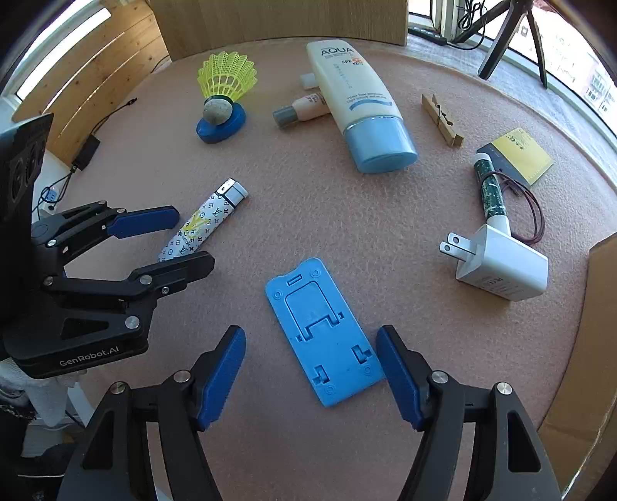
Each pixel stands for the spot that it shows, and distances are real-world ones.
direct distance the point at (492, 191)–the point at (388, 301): 10.0 cm
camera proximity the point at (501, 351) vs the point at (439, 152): The point at (501, 351)
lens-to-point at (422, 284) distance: 12.3 cm
